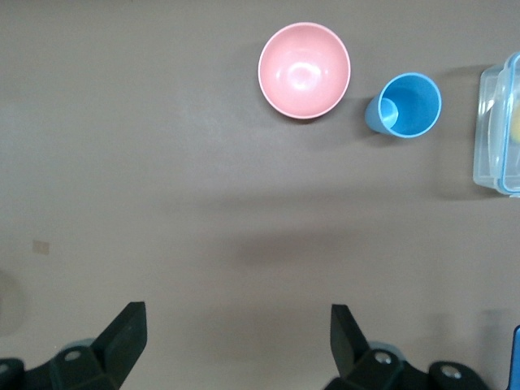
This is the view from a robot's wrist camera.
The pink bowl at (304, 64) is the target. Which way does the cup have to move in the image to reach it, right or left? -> Left.
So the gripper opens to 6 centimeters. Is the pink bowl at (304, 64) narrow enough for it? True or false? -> False.
